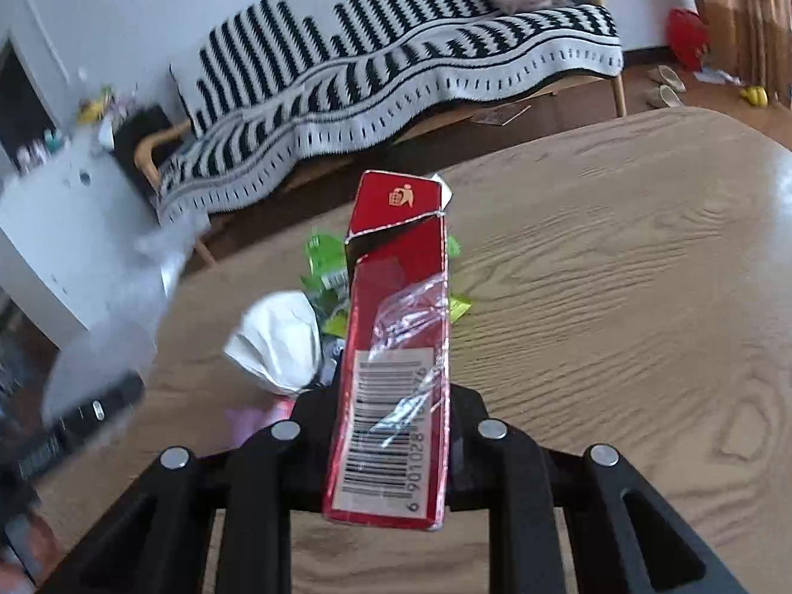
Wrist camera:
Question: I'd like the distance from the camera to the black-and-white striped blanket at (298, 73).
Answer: 1.301 m

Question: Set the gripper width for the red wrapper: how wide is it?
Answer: 0.024 m

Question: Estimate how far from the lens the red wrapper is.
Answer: 0.069 m

